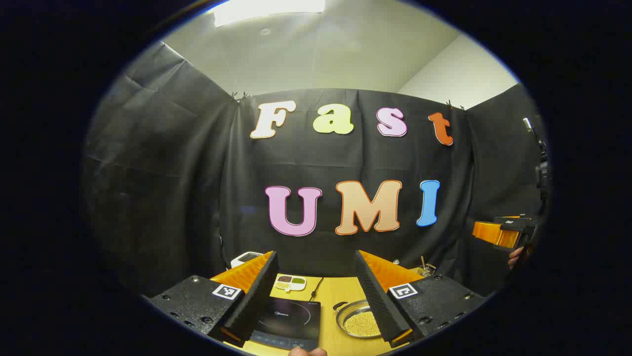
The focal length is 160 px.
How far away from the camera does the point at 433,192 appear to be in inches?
28.17

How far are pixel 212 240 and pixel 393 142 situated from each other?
1.221 metres

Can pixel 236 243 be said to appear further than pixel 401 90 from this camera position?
No

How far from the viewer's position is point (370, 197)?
752 millimetres

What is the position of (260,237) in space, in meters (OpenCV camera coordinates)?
(-0.307, 0.358, 0.792)

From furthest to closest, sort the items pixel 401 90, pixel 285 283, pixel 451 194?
pixel 401 90 → pixel 451 194 → pixel 285 283

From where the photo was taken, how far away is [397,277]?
0.086 metres

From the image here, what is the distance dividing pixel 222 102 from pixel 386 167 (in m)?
1.134

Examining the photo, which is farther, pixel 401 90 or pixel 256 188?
pixel 401 90

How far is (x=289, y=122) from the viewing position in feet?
2.947

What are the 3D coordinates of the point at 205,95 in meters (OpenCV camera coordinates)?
(-0.658, -0.574, 0.636)

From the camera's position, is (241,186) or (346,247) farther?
(241,186)

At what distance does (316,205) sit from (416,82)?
85.02 inches

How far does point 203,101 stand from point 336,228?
1109mm

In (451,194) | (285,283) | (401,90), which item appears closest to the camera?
(285,283)

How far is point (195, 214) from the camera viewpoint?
24.58 inches

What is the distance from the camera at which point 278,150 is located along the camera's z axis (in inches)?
34.02

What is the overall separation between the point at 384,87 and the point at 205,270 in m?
3.133

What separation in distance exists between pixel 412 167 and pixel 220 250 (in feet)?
4.084

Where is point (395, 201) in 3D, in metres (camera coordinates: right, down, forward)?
(0.409, 0.122, 0.731)

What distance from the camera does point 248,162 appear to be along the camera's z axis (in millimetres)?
865

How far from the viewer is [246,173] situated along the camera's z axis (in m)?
0.854

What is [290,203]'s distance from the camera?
2.632ft
